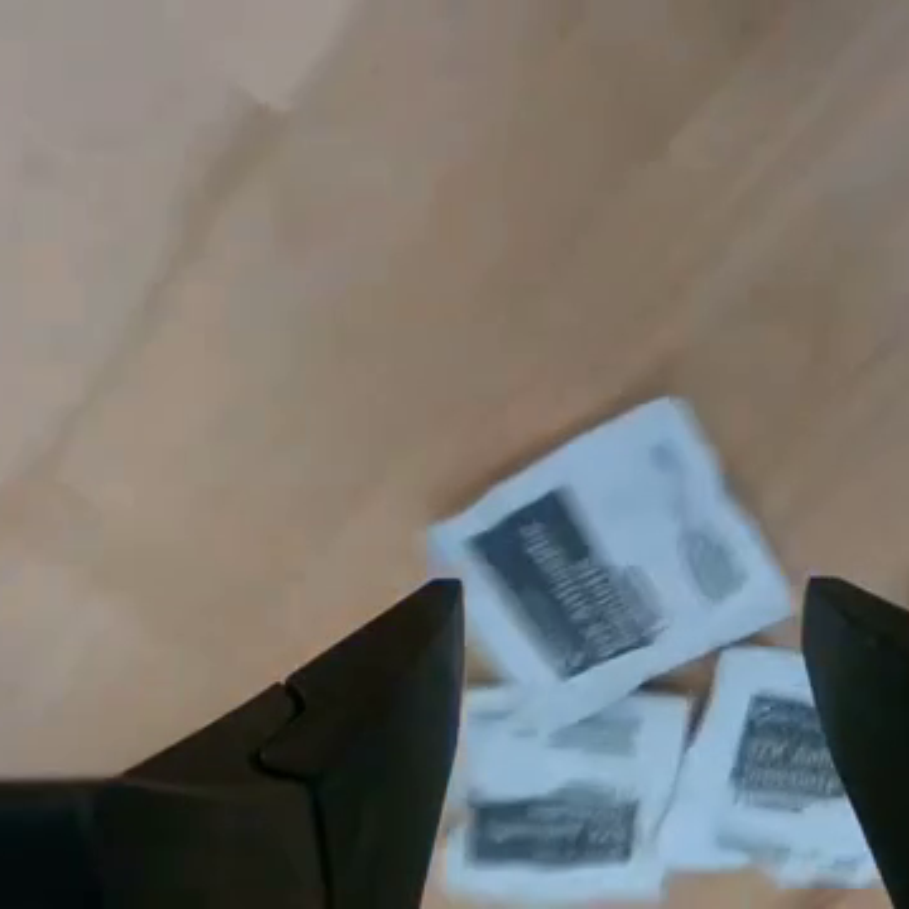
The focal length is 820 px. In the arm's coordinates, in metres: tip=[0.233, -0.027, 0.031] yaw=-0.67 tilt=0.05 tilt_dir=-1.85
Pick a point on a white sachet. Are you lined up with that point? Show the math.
White sachet: pixel (607, 554)
Going straight down, the gripper lands at: (610, 498)
Error right in the picture ~ -0.001 m
Error up in the picture ~ -0.011 m
Picture right, in the arm's axes = (cos(yaw), sin(yaw)) = (cos(-0.67), sin(-0.67)) = (0.784, -0.621)
Picture up, in the arm's axes = (-sin(yaw), cos(yaw)) = (0.621, 0.784)
Move = error right * picture right + error up * picture up = -0.001 * (0.784, -0.621) + (-0.011) * (0.621, 0.784) = (-0.008, -0.008) m
New position = tip + move = (0.233, -0.027) + (-0.008, -0.008) = (0.225, -0.035) m
Length of the move = sqrt((-0.008)**2 + (-0.008)**2) = 0.011 m
Lined up (within 0.02 m)? 0.011 < 0.02, so yes
